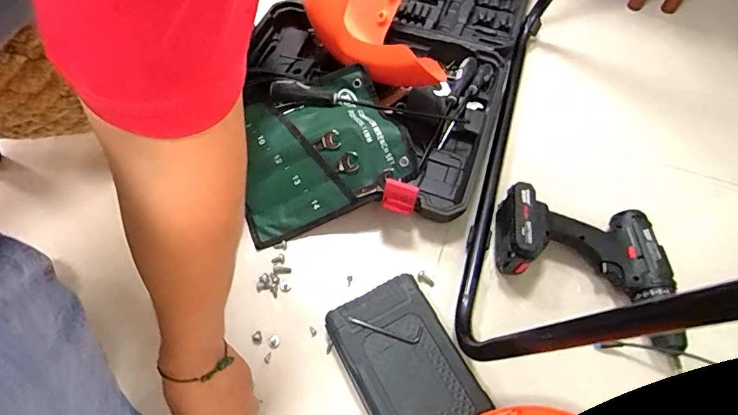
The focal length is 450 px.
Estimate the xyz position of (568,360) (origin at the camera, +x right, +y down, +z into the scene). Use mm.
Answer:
(237, 181, 535)

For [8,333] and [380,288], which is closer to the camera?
[8,333]

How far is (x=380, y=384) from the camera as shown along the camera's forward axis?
18.94 inches

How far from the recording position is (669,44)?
0.818 metres

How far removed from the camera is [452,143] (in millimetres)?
694

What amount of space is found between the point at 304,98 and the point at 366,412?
41.0cm

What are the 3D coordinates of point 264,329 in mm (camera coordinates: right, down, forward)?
(-125, 146, 539)

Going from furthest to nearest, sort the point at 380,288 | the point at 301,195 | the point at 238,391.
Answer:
the point at 301,195
the point at 380,288
the point at 238,391

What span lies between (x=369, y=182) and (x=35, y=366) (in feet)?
1.382

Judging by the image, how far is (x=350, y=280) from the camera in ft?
1.898

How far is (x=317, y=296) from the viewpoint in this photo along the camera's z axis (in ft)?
1.867

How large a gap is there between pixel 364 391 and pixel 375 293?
0.109 meters

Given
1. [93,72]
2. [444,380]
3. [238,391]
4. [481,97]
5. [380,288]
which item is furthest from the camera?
[481,97]

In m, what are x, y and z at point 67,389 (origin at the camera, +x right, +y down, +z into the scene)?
(-0.151, 0.091, 0.226)

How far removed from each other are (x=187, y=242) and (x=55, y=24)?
0.127m

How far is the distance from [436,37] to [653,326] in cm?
58.2

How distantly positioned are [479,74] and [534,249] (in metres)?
0.321

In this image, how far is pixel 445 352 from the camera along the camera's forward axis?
0.496m

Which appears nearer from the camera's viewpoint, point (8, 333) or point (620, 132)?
point (8, 333)

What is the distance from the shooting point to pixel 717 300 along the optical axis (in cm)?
25.6

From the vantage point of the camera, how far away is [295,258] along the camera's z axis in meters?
0.592

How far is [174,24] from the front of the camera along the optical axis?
0.173 metres

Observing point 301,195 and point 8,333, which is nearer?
point 8,333
